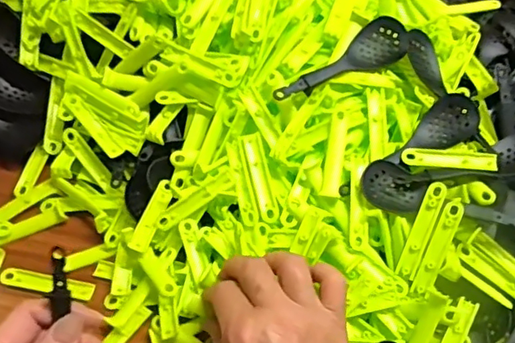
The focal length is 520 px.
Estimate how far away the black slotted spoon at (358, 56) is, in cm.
42.9
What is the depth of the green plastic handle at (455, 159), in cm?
41.7
